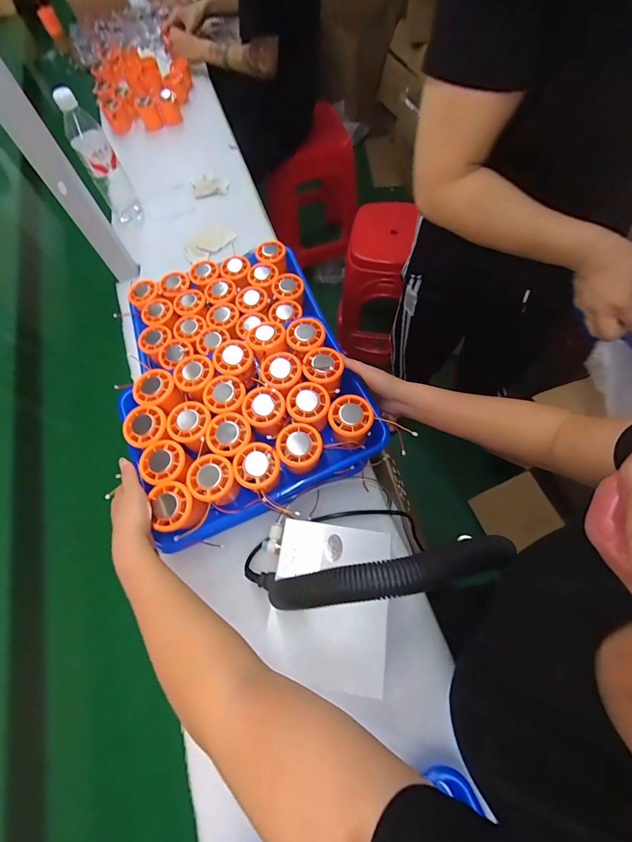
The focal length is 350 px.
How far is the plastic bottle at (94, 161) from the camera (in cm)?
71.5
